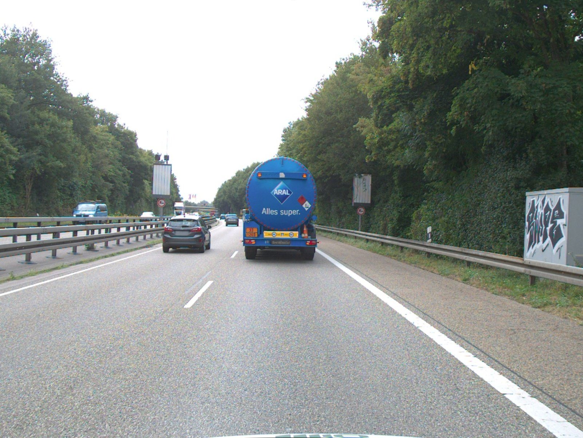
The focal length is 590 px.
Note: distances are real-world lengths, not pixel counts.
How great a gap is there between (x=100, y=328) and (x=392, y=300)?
17.6 feet

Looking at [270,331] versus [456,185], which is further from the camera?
[456,185]

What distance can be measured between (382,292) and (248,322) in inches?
179

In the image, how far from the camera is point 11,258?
17068 mm

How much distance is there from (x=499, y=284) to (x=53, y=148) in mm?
56741

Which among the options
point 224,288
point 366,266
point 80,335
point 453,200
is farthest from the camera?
point 453,200

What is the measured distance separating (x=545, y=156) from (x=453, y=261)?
461 centimetres

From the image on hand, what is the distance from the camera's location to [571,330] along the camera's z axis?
325 inches

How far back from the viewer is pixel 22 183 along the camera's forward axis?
63113mm

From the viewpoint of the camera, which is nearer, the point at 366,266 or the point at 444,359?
the point at 444,359

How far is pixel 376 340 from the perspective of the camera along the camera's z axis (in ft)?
24.4

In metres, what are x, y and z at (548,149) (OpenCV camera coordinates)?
(7.48, -1.94, 17.11)

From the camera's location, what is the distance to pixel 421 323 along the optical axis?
8711mm

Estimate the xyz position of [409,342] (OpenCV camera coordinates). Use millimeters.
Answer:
(1468, 1462, 7305)

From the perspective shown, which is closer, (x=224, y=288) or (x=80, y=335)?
(x=80, y=335)

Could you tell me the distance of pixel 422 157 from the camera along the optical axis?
24.8 metres

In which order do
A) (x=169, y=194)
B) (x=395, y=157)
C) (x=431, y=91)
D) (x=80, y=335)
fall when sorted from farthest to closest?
(x=169, y=194) → (x=395, y=157) → (x=431, y=91) → (x=80, y=335)

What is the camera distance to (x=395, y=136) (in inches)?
1081

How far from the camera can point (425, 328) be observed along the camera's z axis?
8.24 m

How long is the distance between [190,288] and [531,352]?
7370 millimetres

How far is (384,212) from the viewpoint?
3722 cm

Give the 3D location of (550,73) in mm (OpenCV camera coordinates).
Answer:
(7357, -3938, 16722)

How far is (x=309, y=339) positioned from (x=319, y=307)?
8.86 feet
